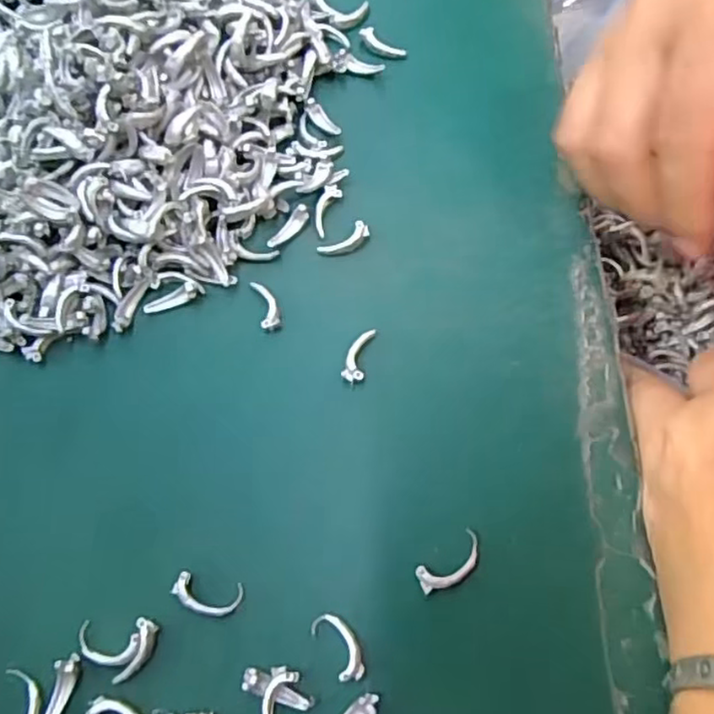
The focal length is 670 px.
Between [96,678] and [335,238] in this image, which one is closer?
[96,678]

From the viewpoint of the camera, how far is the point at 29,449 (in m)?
0.23

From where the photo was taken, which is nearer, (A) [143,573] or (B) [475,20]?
(A) [143,573]

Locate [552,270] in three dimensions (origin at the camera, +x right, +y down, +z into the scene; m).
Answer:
(0.070, -0.031, 0.241)

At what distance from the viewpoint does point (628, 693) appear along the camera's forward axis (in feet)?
0.65

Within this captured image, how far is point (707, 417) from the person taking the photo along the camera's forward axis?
0.20 metres

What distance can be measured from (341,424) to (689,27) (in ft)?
0.51

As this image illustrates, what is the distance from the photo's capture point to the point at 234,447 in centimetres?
22.6

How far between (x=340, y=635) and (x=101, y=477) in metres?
0.09

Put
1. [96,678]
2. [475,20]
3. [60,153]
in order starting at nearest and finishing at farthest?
[96,678] < [60,153] < [475,20]

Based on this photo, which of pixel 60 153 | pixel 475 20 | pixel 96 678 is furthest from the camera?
pixel 475 20

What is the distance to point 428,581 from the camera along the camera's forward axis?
0.20m

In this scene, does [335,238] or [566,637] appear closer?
[566,637]

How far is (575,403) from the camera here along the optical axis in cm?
22.6

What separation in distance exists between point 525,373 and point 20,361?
0.577 ft

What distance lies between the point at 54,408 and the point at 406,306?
0.13m

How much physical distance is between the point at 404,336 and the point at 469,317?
2.4 cm

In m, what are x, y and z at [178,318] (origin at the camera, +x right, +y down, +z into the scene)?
(-0.064, -0.014, 0.242)

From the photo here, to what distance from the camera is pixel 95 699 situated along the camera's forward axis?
20.0 cm

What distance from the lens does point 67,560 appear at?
0.22 meters

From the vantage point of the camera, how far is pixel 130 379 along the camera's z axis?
234 millimetres

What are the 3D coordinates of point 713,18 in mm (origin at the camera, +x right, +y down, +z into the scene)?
(99, -94, 187)

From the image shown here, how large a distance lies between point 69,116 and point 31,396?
98 mm
